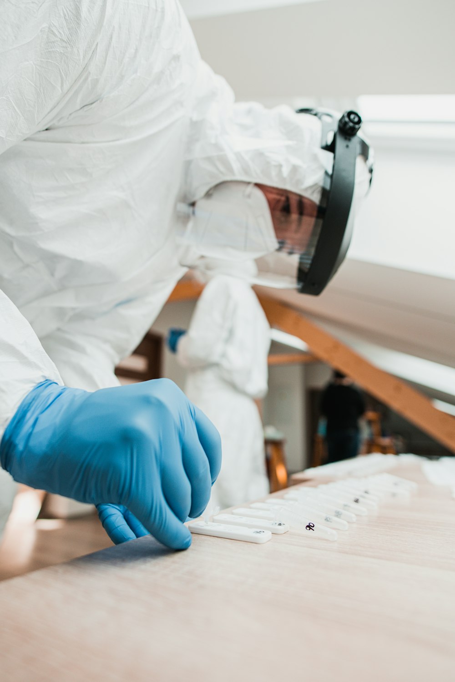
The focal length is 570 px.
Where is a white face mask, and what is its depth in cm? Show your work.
Location: (230, 223)
Opposite edges: (187, 223), (273, 224)
Span in pixels = sqrt((273 - 187)**2 + (224 - 223)**2) = 86 px
Real span ~ 12.1 cm
Depth = focal length * real span / span in pixels = 570 * 12.1 / 86 = 80.2 cm
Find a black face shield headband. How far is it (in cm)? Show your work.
Location: (333, 200)
Opposite edges: (315, 295), (348, 112)
Span in pixels = sqrt((348 - 315)**2 + (295 - 112)**2) = 186 px
Real span ~ 25.0 cm
Depth = focal length * real span / span in pixels = 570 * 25.0 / 186 = 76.6 cm
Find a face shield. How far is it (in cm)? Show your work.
Location: (285, 217)
Opposite edges: (187, 266), (371, 168)
Span in pixels = sqrt((371 - 187)**2 + (266 - 168)**2) = 208 px
Real span ~ 29.0 cm
Depth = focal length * real span / span in pixels = 570 * 29.0 / 208 = 79.5 cm
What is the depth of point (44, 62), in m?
0.51
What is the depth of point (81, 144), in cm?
63.3
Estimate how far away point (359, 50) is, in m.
0.93
